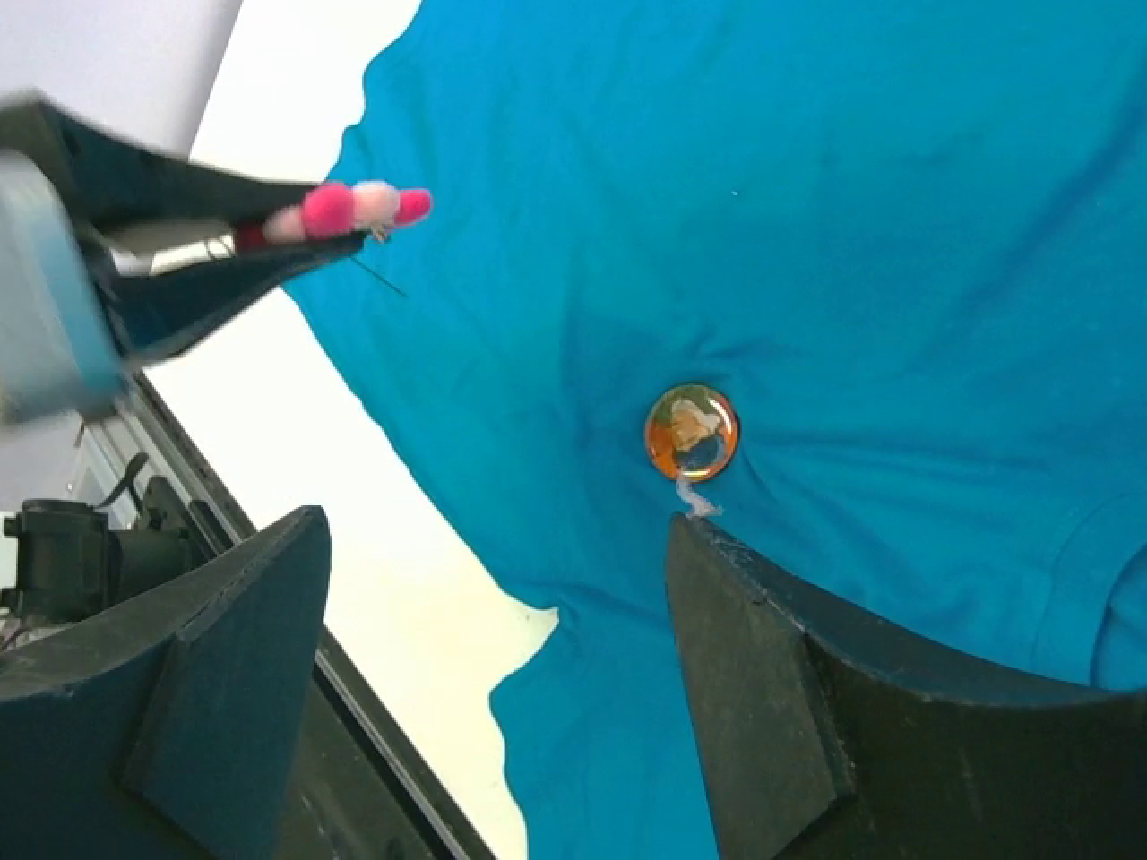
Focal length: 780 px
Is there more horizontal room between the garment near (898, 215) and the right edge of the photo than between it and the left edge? no
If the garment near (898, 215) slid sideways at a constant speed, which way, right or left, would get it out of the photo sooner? right
